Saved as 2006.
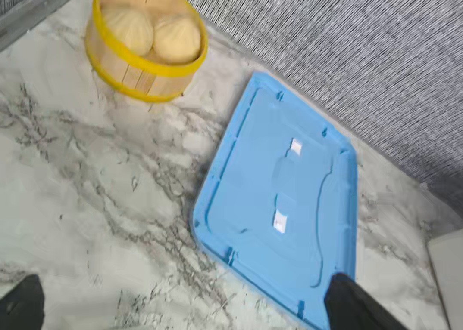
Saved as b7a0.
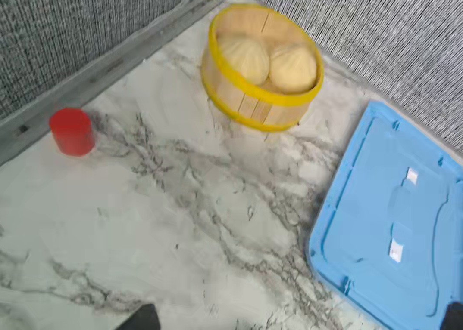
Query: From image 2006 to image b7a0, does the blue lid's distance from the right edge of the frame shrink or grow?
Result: Shrink
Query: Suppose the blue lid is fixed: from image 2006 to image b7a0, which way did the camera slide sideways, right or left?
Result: Left
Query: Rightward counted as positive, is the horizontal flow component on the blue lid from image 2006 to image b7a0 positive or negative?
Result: Positive
